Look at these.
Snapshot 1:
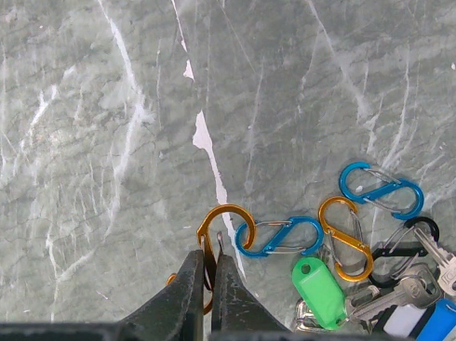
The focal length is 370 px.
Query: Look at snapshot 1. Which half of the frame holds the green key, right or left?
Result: right
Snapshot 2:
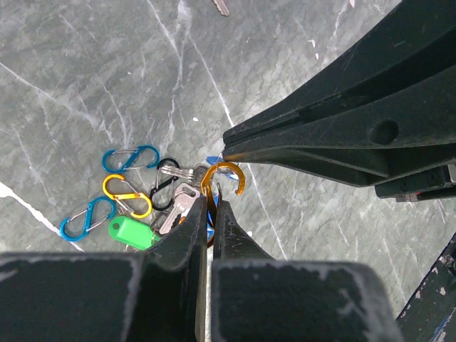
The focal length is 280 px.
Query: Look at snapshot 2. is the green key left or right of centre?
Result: left
